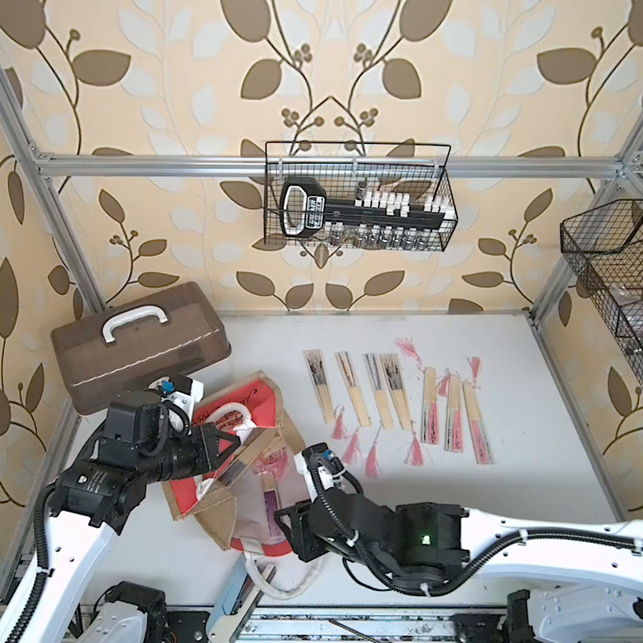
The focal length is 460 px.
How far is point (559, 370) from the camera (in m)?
1.165
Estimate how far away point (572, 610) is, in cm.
56.9
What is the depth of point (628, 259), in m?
0.885
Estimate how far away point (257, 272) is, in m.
1.160
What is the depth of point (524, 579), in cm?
46.0
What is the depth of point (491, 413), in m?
1.023
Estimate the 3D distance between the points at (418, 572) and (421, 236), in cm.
62.3
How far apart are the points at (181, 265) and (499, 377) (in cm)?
82.0
